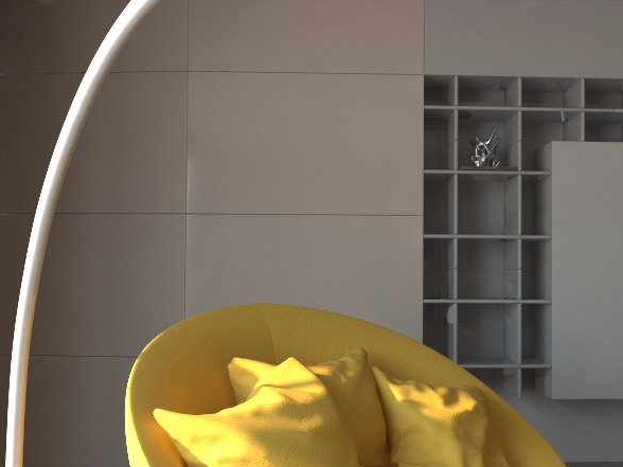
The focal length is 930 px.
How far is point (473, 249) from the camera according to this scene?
4.92m

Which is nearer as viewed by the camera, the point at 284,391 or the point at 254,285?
the point at 284,391

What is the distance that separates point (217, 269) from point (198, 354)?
1635 mm

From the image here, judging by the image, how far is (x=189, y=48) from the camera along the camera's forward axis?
181 inches

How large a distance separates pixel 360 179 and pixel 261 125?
553mm

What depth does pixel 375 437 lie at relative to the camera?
9.78ft

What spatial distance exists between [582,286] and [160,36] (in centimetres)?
241

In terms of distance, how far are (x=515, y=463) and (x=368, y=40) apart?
231cm

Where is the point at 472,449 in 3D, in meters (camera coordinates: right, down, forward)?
(0.51, 0.68, 2.91)

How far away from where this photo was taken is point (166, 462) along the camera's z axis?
95.6 inches

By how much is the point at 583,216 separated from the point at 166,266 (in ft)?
6.78

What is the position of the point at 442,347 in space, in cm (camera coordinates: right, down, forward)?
(69, 61, 490)

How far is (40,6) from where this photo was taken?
15.6 ft

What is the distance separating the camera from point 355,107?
4590 mm

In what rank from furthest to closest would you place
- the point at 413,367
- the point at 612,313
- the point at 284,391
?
the point at 612,313
the point at 413,367
the point at 284,391

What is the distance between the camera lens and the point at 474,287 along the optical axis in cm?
491

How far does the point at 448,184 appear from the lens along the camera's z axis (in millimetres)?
4769

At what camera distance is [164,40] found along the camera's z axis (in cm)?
462

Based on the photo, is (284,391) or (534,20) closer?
(284,391)

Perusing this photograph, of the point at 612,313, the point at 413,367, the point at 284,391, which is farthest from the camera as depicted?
the point at 612,313

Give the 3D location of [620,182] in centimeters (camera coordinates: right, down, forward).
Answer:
(154, -25, 457)

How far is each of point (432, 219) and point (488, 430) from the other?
2.02m

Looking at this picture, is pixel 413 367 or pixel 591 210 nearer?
pixel 413 367
